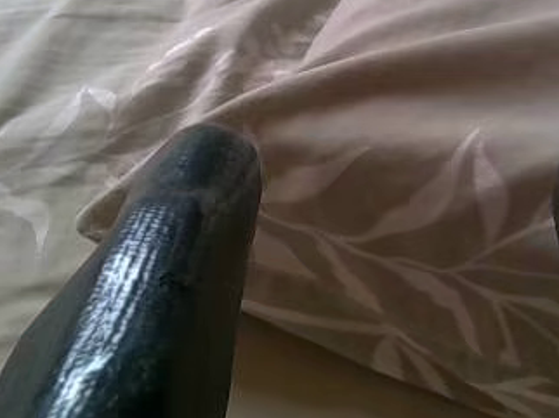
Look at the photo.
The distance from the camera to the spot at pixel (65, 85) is 0.400 m.
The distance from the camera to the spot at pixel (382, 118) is 0.233 m.
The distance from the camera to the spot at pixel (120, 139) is 0.374 m.
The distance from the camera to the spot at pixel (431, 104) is 0.231 m.
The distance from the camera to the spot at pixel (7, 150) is 0.376 m.
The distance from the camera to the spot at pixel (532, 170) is 0.215 m.
